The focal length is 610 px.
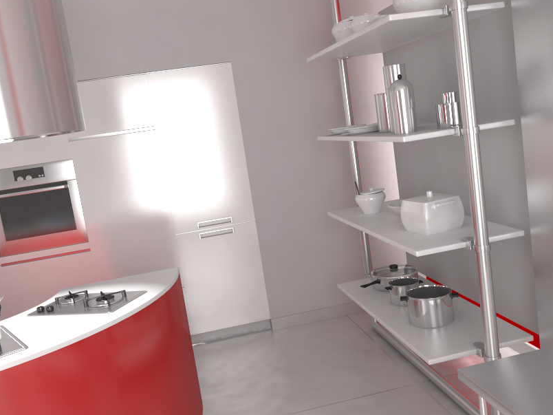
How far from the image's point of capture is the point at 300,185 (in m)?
4.61

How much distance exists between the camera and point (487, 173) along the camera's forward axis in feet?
10.1

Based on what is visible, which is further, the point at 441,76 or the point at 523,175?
the point at 441,76

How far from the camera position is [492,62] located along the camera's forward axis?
2.88 m

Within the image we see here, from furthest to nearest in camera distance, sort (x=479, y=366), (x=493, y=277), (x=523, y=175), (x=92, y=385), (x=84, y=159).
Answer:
(x=84, y=159), (x=493, y=277), (x=523, y=175), (x=92, y=385), (x=479, y=366)

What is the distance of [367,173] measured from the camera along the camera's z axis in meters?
4.70

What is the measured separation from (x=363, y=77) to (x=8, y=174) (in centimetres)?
263

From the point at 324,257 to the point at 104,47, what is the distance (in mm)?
2198

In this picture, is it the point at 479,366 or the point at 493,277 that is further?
the point at 493,277

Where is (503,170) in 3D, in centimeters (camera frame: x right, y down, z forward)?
(111, -18, 294)

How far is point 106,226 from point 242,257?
3.30 ft

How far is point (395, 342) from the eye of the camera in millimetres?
3935

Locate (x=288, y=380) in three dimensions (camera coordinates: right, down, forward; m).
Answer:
(0.07, 1.07, 3.74)

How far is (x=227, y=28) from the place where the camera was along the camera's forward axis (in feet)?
14.4

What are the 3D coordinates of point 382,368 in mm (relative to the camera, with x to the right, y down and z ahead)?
(647, 985, 3710)

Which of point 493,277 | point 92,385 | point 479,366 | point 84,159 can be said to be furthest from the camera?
point 84,159

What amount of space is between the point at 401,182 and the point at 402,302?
1.05 m

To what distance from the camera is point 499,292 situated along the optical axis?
317 centimetres

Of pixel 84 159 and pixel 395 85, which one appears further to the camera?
pixel 84 159

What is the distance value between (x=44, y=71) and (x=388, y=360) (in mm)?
2636

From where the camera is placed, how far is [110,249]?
4398mm

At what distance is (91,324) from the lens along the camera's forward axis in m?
2.47

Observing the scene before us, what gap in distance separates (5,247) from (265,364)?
1.97 meters
